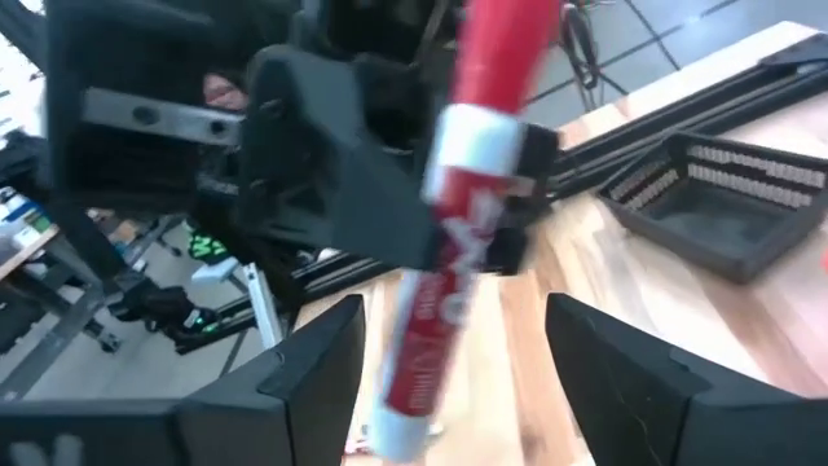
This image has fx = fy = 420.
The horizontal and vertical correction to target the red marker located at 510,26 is 0.9 cm right and 6.5 cm up.
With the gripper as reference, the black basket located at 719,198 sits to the right.
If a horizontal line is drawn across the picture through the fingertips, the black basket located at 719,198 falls above it.
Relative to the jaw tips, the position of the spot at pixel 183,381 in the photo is lower.
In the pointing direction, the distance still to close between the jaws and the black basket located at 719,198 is 29.3 cm.
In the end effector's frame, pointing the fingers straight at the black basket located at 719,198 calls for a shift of 28.3 cm right and 5.3 cm down.
